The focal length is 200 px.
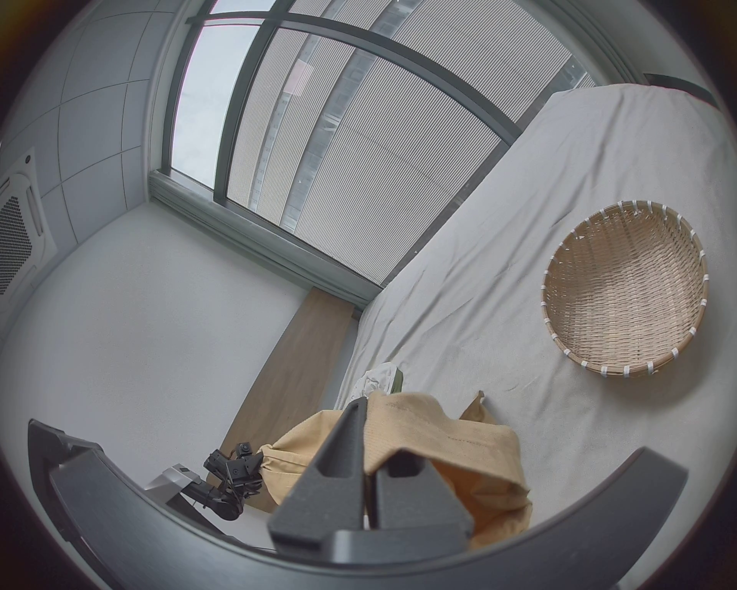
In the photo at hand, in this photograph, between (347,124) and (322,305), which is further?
(322,305)

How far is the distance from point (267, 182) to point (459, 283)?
1.476m

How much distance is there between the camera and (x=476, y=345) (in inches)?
17.87

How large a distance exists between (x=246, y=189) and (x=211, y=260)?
63.7cm

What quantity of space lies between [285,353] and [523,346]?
1.211m

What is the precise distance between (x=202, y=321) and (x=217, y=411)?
22.95 inches

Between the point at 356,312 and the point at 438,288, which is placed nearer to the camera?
the point at 438,288

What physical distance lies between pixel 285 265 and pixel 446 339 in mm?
1319

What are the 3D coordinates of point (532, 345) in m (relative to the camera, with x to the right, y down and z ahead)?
(0.322, 0.097, 0.313)

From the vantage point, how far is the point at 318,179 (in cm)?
120.2

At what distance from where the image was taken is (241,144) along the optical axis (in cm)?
109.8

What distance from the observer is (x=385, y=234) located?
1.346 metres

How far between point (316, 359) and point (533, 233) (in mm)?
1267

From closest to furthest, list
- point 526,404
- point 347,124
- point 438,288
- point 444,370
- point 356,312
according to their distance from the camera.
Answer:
point 526,404
point 444,370
point 438,288
point 347,124
point 356,312

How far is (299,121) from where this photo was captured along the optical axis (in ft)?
3.182

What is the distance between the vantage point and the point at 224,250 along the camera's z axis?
1.464m

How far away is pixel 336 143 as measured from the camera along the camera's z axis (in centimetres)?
103.8

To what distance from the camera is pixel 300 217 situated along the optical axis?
1.408m

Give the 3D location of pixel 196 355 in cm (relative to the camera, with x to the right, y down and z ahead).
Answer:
(-101.1, 35.7, 91.6)

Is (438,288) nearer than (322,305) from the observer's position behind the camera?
Yes

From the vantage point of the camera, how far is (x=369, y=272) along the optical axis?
1.567m

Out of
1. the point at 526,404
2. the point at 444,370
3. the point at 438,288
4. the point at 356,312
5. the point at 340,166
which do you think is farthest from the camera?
the point at 356,312

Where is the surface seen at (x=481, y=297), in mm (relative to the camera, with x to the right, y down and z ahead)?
(323, 5, 517)
